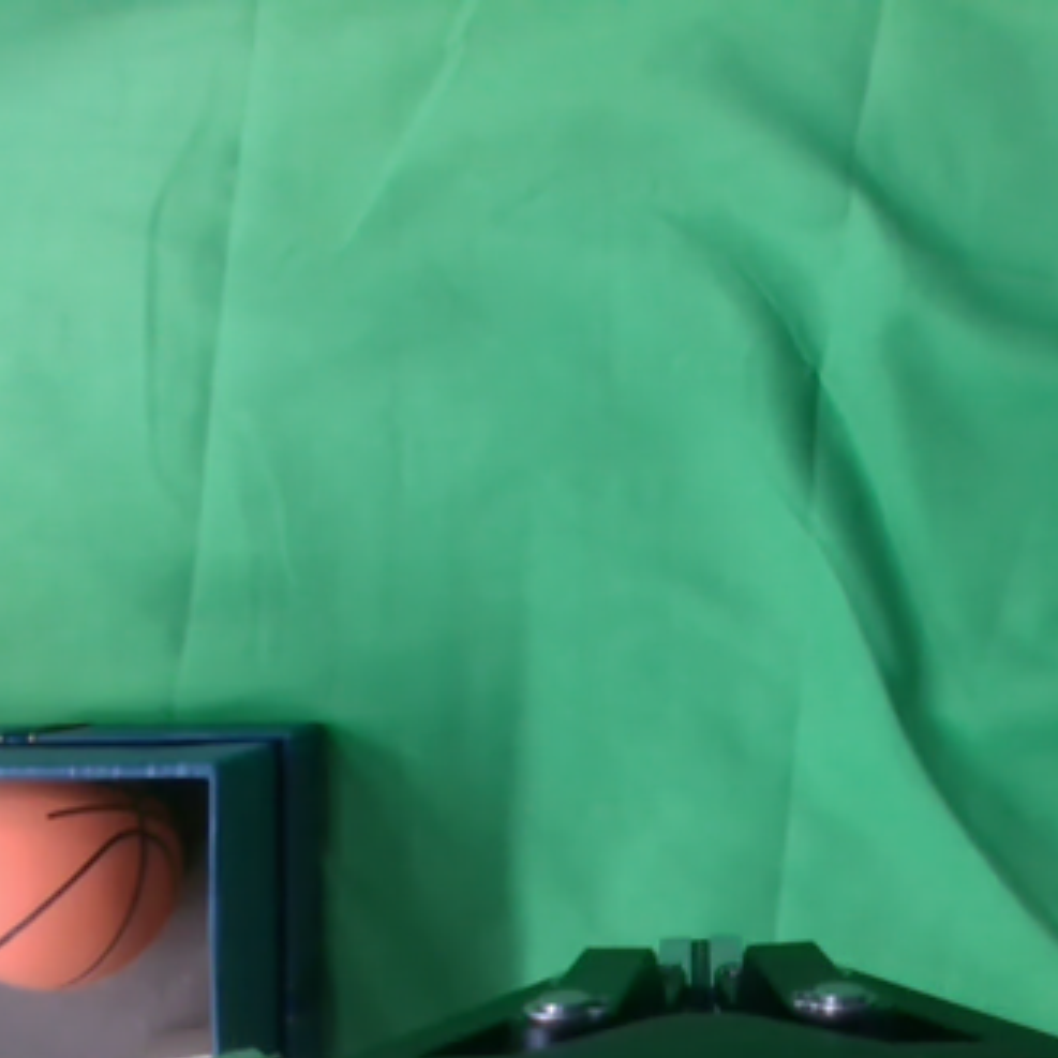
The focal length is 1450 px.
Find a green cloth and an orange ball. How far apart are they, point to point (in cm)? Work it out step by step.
Green cloth: pixel (934, 455), depth ≈ 42.5 cm
Orange ball: pixel (56, 857), depth ≈ 35.6 cm
Offset in the image plane ≈ 24.7 cm
Depth offset = 42.5 - 35.6 = 6.9 cm
Total distance = √(offset in the image plane² + depth offset²) = √(24.7² + 6.9²) = 25.6 cm
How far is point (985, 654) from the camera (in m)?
0.425
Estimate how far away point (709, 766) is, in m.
0.425
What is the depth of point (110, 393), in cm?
42.5
